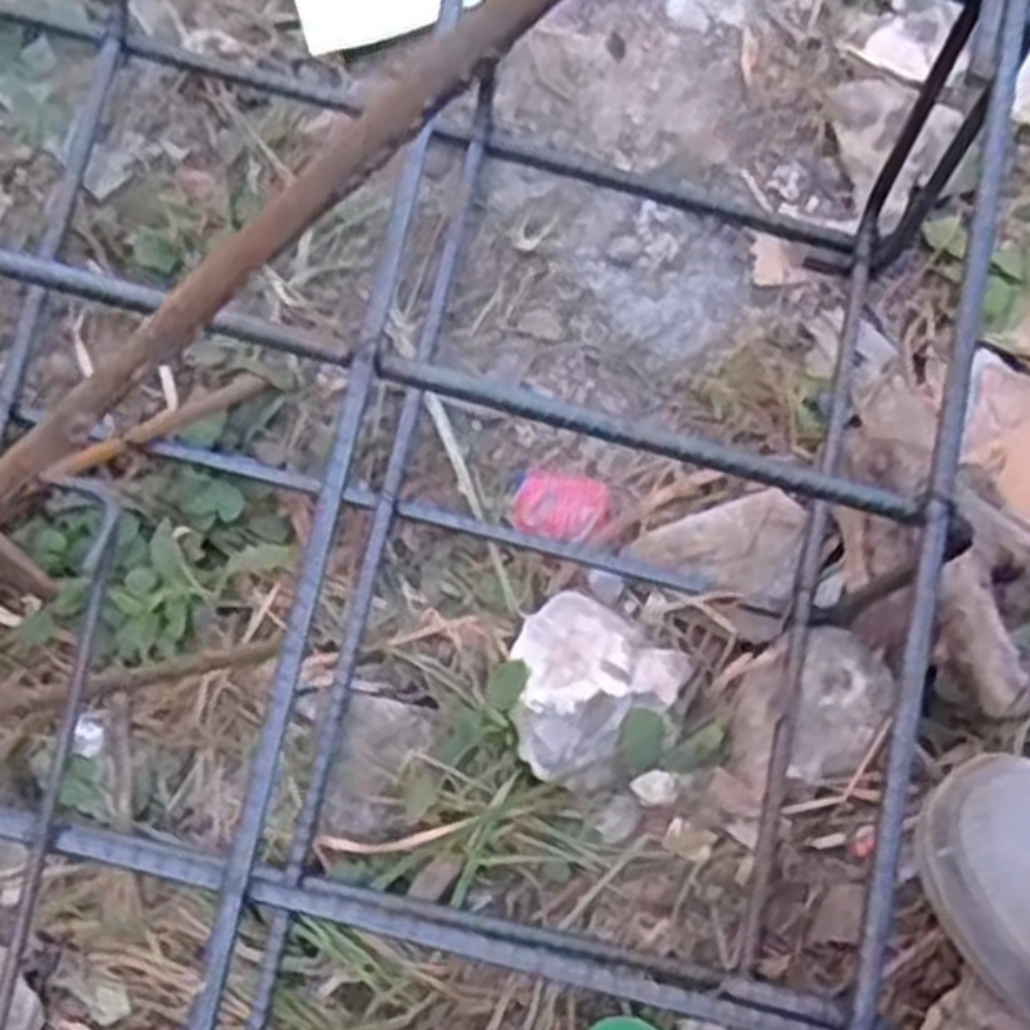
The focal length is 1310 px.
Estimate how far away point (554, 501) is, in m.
0.638
